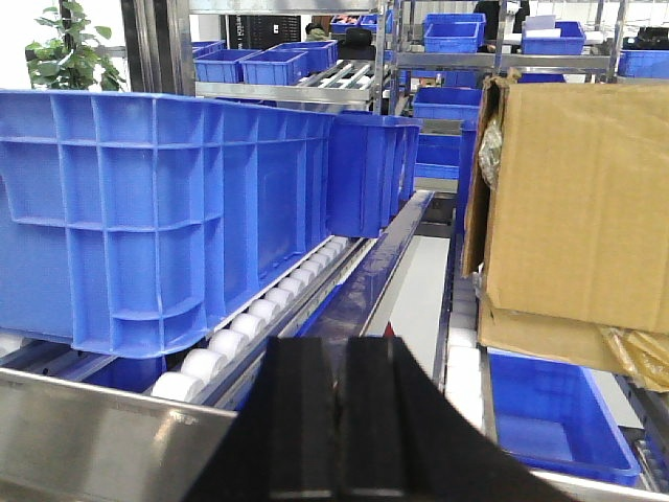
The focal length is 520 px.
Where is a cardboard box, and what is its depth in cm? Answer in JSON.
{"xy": [575, 198], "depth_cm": 38.7}
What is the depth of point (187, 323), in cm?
39.3
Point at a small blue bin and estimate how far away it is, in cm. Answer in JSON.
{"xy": [553, 413], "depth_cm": 127.6}
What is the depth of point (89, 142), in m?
0.337
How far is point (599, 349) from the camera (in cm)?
40.4
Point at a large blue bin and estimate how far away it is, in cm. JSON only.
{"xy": [157, 209], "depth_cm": 35.1}
